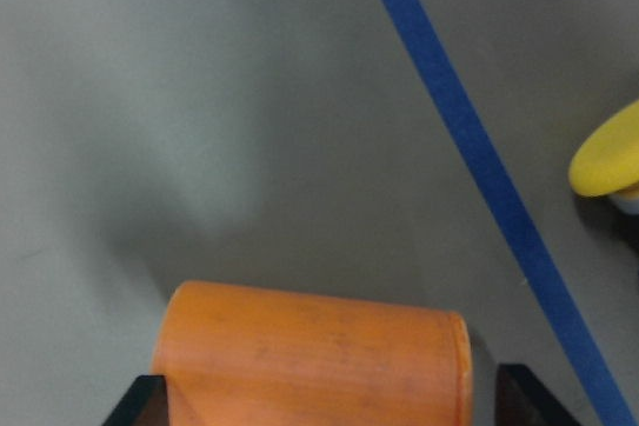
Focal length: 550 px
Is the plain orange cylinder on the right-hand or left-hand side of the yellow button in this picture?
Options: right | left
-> left
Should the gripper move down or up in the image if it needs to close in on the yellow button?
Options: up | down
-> up
